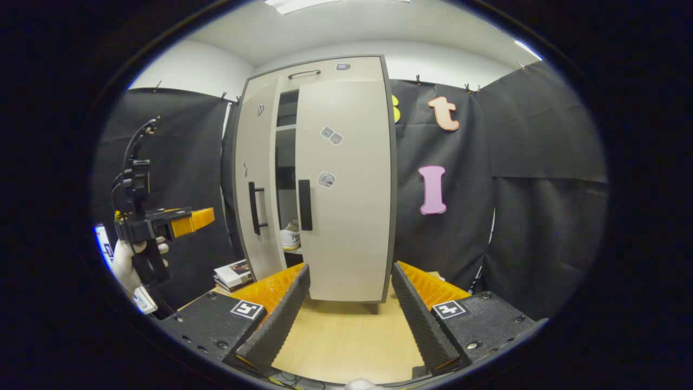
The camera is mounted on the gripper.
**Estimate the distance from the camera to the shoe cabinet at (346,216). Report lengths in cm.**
45.8 cm

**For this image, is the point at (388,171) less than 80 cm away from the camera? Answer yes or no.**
Yes

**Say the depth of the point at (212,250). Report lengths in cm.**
92.0 cm

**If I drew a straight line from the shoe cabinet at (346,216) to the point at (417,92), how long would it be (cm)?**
105.6 cm

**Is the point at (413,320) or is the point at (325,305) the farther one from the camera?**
The point at (325,305)

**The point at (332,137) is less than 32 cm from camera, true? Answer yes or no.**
No

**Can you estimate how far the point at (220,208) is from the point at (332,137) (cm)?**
111.2 cm

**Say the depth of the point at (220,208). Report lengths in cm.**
102.7 cm

